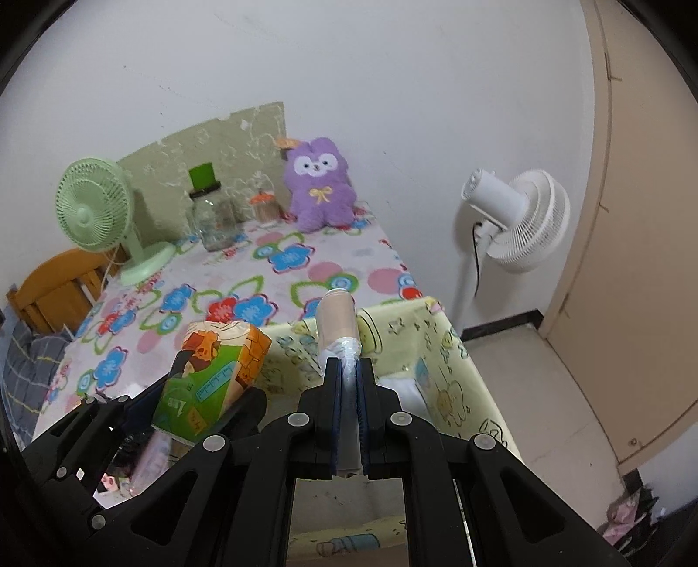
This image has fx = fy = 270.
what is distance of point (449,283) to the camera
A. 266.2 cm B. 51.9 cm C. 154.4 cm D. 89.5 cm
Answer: D
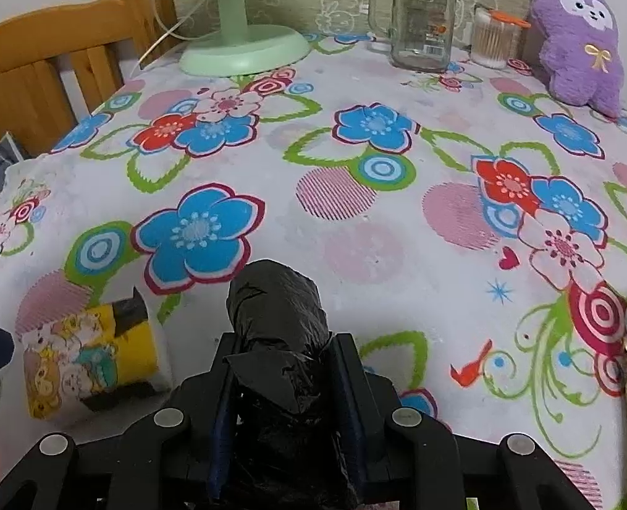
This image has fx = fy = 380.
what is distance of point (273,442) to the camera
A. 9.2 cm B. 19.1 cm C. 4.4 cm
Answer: A
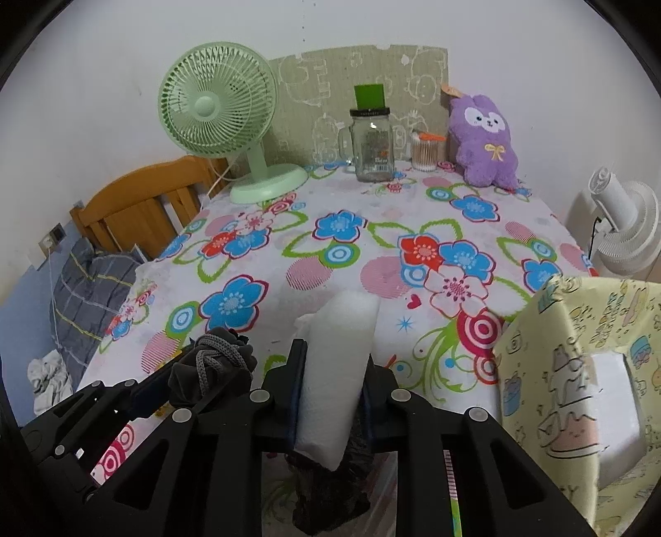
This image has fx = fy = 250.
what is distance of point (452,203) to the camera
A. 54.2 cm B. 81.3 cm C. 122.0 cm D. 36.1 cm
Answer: D
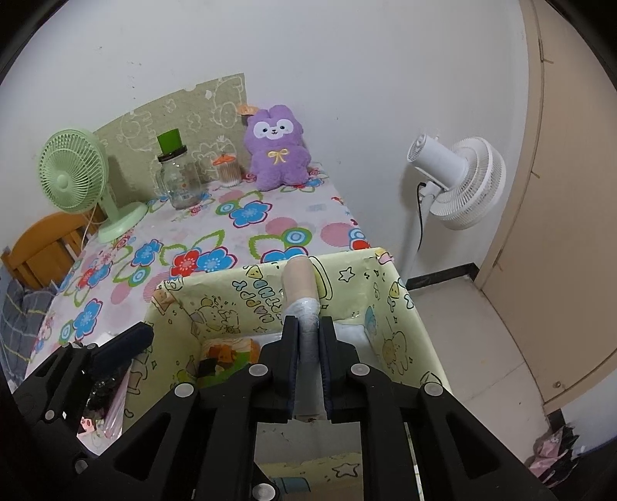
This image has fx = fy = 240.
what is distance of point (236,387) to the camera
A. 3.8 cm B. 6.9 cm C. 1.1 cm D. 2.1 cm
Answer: B
